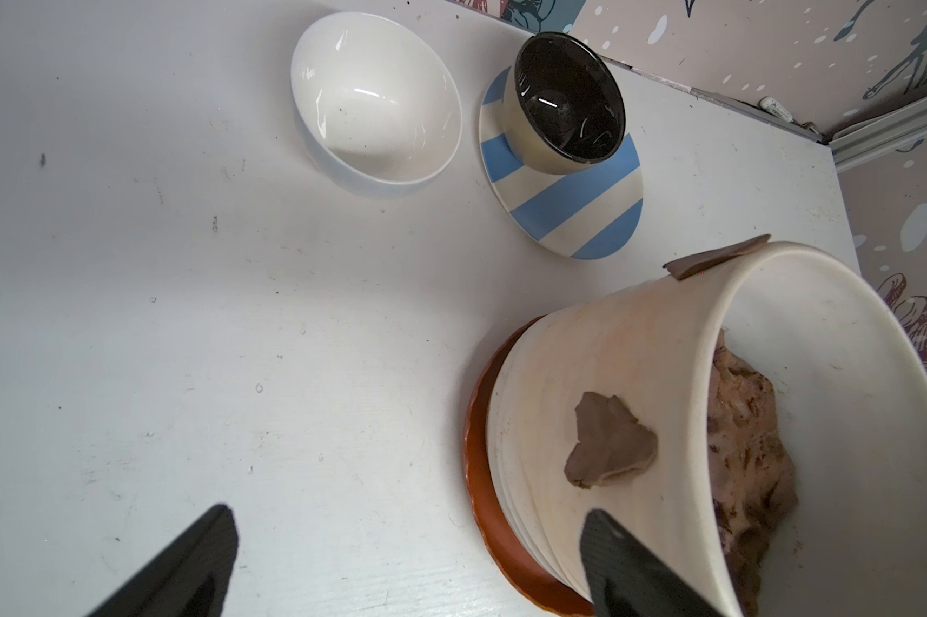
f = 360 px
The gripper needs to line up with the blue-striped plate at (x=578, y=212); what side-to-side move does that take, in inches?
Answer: 6.6 inches right.
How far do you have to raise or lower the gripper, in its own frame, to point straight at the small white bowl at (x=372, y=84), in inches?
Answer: 4.4 inches up.
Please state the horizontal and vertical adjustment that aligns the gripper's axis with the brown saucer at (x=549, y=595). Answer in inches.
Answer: 4.1 inches right and 8.4 inches down.
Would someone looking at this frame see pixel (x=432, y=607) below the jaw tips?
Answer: Yes.
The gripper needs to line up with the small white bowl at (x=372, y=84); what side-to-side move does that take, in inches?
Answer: 1.2 inches left.
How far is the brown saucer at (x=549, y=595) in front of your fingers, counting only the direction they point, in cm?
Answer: 9.5 centimetres.
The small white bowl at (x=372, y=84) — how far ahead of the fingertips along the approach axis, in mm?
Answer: 260 millimetres.
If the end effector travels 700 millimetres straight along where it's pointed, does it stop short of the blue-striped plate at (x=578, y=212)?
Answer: No.
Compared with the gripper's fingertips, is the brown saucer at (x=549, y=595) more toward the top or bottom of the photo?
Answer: Bottom.
